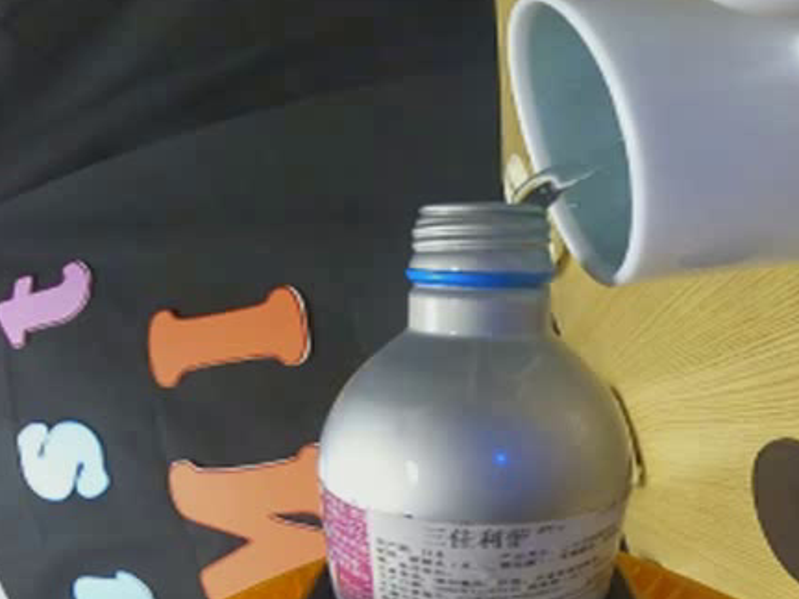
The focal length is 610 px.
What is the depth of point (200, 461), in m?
0.92
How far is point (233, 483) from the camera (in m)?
0.92
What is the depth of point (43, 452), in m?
0.94
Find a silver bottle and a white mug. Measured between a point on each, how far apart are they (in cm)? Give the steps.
Silver bottle: pixel (478, 440), depth ≈ 9.9 cm
White mug: pixel (774, 111), depth ≈ 8.3 cm
Difference in the image plane ≈ 8.0 cm
Depth difference = 9.9 − 8.3 = 1.6 cm
Total distance = √(difference in the image plane² + depth difference²) = √(8.0² + 1.6²) = 8.2 cm
